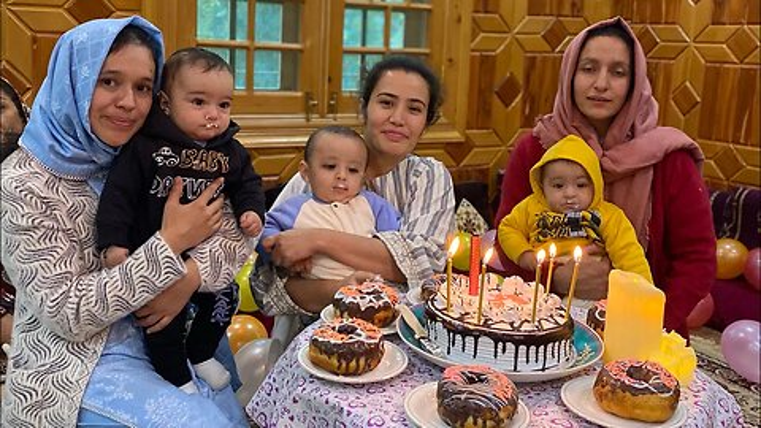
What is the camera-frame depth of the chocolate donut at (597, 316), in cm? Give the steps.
Edges: (604, 299), (601, 338)
True size across the line of sight: about 8.4 cm
Size in the image = sqrt((604 - 601)^2 + (338 - 299)^2) = 39 px
Focal length: about 870 px
Depth = focal length * true size / size in the image = 870 * 8.4 / 39 = 187.4 cm
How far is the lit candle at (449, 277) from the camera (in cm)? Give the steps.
Edges: (456, 236), (447, 310)
True size across the line of sight: about 14.8 cm
Size in the image = sqrt((456 - 447)^2 + (310 - 236)^2) = 75 px
Depth = focal length * true size / size in the image = 870 * 14.8 / 75 = 171.7 cm
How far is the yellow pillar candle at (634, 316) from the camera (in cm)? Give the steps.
Edges: (636, 274), (630, 359)
True size across the line of sight: about 16.5 cm
Size in the image = sqrt((636 - 630)^2 + (359 - 274)^2) = 85 px
Depth = focal length * true size / size in the image = 870 * 16.5 / 85 = 168.9 cm
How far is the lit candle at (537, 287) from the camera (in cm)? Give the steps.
Edges: (541, 249), (535, 321)
True size across the line of sight: about 13.6 cm
Size in the image = sqrt((541 - 535)^2 + (321 - 249)^2) = 72 px
Depth = focal length * true size / size in the image = 870 * 13.6 / 72 = 164.3 cm
